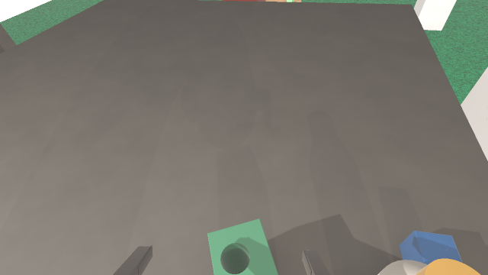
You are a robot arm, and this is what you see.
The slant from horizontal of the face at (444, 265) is 0°.
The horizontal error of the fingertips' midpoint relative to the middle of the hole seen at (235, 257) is 0.9 cm.
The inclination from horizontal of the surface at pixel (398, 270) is 61°.
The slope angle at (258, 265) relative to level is 0°.
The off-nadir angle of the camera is 44°.
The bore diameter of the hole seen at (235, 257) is 2.1 cm.
